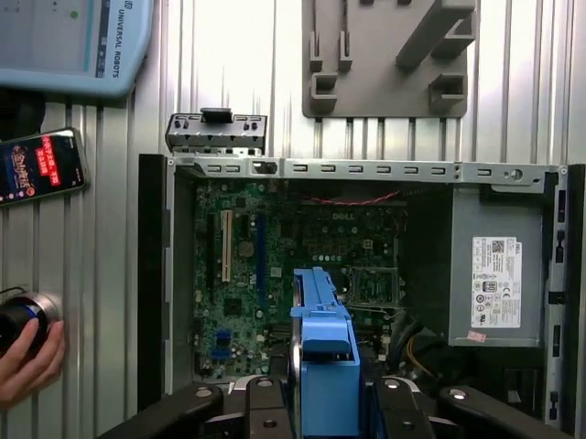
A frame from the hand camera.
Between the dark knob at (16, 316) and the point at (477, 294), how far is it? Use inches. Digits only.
19
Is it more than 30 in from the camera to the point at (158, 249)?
No
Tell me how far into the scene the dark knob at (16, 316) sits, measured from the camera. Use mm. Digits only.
418
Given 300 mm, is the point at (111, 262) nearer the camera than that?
No
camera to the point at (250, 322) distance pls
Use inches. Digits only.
17
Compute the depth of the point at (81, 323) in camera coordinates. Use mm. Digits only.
460
